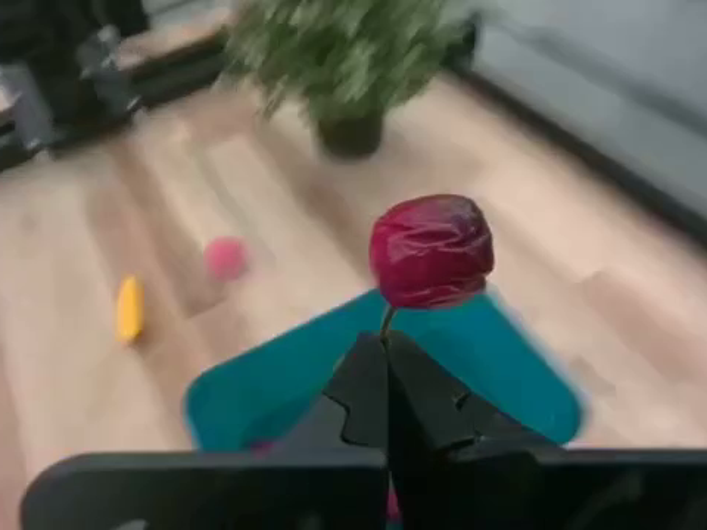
Report the vector from the camera to the plant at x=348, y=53 as three numbers in millimeters, with axes x right, y down, z forward. Answer: 9, -145, 322
